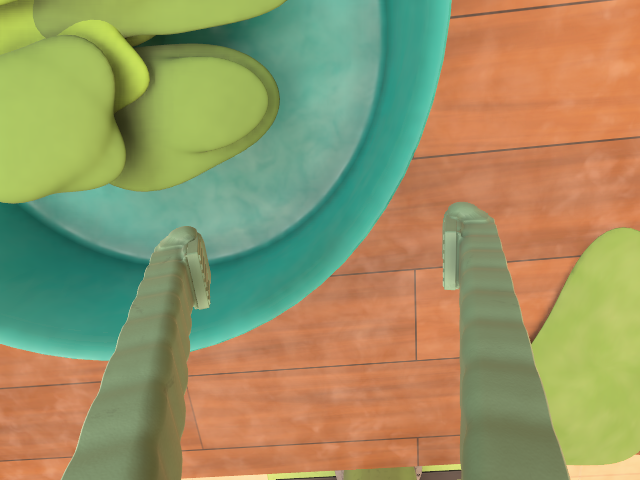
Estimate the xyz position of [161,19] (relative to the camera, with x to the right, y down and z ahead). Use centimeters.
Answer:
(-12.3, -17.1, 29.4)

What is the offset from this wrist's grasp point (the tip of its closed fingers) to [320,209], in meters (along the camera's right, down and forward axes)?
(-0.001, -0.039, 0.206)

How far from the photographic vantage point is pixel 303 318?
0.513m

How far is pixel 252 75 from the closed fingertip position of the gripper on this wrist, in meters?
0.172

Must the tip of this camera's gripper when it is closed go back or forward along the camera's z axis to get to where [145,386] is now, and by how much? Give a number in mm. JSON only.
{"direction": "back", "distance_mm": 133}

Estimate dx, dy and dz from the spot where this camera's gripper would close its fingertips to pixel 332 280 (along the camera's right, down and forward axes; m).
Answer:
(0.014, 0.049, 0.259)

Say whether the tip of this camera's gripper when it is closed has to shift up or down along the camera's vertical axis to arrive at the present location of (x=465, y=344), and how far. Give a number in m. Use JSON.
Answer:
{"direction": "down", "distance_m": 0.026}

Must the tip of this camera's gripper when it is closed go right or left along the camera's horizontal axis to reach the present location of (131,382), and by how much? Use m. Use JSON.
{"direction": "left", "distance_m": 0.053}

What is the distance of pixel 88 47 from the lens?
0.283 m

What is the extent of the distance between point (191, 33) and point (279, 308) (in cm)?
30.3

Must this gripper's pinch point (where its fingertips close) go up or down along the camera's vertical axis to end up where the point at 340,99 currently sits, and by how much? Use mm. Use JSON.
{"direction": "up", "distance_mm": 157}

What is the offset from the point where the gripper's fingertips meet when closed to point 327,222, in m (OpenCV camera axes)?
(0.005, -0.020, 0.136)

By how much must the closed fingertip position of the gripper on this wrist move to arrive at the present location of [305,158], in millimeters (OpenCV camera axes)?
(-19, -97, 203)

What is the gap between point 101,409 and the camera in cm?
9.3

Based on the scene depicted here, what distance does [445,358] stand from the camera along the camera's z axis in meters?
0.529

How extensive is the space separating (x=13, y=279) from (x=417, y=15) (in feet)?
1.421

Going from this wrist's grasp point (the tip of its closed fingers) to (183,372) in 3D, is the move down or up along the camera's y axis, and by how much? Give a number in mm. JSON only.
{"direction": "down", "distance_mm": 43}

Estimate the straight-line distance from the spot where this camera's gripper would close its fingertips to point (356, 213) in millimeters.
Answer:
75

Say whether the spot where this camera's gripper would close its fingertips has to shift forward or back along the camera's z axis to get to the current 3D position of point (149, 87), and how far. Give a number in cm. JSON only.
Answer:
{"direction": "forward", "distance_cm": 8.2}
